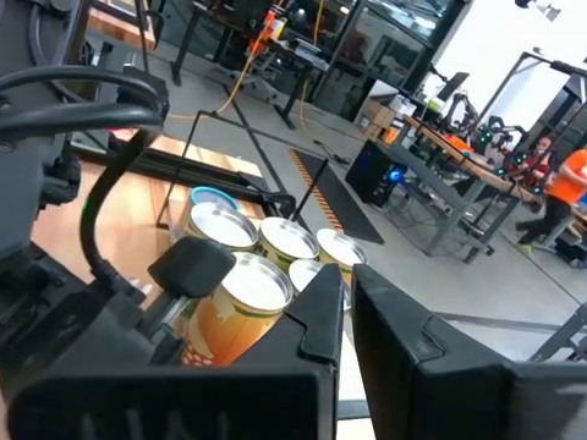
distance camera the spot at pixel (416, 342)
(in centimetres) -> Approx. 6.4 cm.
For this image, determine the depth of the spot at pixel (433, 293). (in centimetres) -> Approx. 268.6 cm.
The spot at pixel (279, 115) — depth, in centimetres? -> Approx. 478.7 cm.
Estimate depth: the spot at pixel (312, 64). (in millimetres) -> Approx. 4398 mm.
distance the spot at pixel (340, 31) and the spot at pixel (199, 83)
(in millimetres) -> Approx. 1719 mm.
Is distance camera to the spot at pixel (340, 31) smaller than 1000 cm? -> Yes.
